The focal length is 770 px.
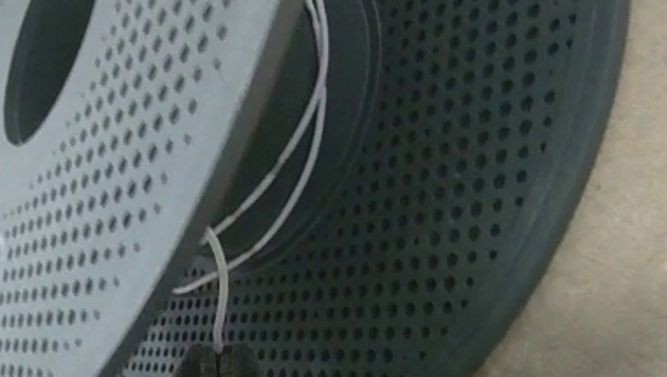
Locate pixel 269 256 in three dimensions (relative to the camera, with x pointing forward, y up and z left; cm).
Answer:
(18.9, -1.7, 1.6)

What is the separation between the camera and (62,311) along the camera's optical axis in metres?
0.12

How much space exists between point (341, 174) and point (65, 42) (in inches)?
2.87

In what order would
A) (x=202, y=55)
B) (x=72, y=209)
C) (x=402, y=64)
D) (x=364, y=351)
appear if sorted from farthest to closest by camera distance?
1. (x=402, y=64)
2. (x=364, y=351)
3. (x=72, y=209)
4. (x=202, y=55)

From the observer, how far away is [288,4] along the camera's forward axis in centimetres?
9.5

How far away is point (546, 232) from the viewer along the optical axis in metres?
0.13

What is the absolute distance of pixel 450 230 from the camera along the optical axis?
15.0cm

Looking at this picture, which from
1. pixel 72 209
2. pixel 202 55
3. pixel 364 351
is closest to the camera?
pixel 202 55

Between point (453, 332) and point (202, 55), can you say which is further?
point (453, 332)

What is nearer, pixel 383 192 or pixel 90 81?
pixel 90 81

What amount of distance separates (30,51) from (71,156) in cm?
6.5

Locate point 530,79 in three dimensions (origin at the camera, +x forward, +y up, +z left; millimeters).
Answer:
(149, 19, -35)

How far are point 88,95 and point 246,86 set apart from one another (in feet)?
0.18

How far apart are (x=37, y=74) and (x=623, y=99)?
0.422 feet

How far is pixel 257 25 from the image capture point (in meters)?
0.10

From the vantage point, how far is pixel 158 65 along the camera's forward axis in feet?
0.38

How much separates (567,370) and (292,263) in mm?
75

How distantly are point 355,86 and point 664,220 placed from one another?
0.264 feet

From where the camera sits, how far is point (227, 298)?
19.8 cm

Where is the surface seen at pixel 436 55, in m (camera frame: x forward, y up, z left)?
(0.168, 0.027, -0.020)

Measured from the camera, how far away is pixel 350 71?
0.609ft

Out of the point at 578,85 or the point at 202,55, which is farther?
the point at 578,85

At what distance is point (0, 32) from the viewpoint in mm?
200
